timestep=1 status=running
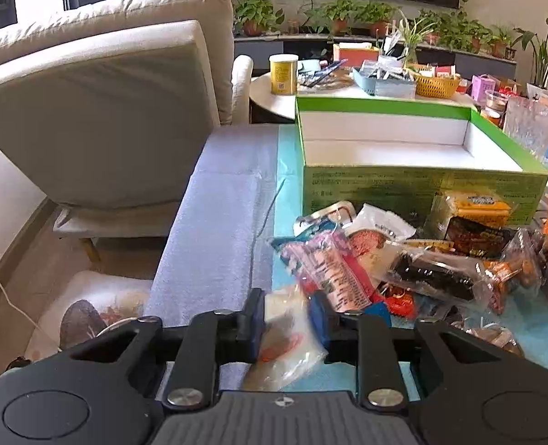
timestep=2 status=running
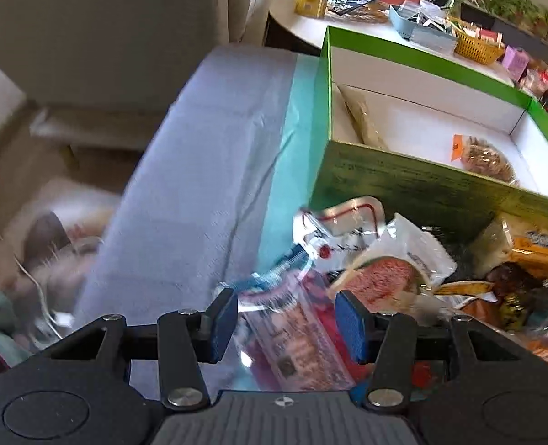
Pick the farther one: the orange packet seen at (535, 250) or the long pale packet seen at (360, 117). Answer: the long pale packet
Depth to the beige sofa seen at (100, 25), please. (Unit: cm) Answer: 43.9 cm
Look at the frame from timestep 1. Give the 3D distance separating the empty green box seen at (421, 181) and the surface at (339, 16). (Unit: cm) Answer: 233.9 cm
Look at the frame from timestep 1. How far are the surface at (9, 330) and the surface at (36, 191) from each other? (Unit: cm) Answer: 62.0 cm
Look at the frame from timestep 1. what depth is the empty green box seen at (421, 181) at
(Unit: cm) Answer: 29.5 cm
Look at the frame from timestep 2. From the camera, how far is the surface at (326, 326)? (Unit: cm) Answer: 13.9 cm
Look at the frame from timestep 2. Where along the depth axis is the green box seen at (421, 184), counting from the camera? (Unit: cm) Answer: 19.8 cm
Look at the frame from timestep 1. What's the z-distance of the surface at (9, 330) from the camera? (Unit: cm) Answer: 78.2 cm
